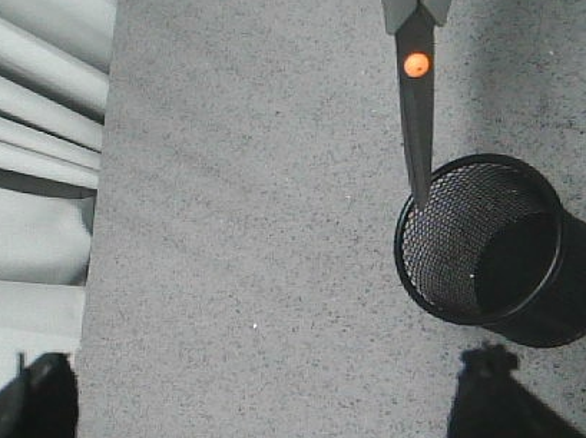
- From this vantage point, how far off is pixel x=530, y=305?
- Roughly 33.6 centimeters
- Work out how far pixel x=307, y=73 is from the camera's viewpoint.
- Roughly 60.8 centimeters
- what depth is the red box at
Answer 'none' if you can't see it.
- none
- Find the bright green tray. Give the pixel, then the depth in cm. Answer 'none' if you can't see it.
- none
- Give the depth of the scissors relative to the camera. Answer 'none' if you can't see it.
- Roughly 27.9 centimeters
